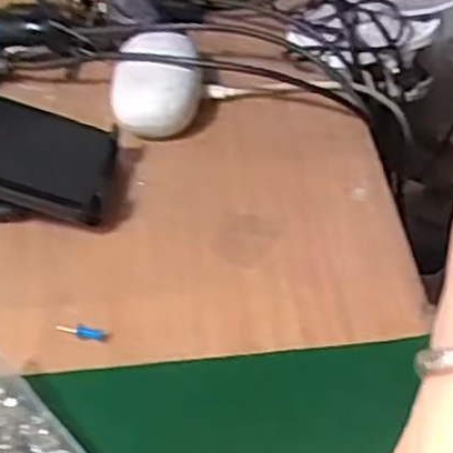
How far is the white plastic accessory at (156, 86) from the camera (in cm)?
50.5
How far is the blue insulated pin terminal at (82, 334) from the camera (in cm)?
38.7
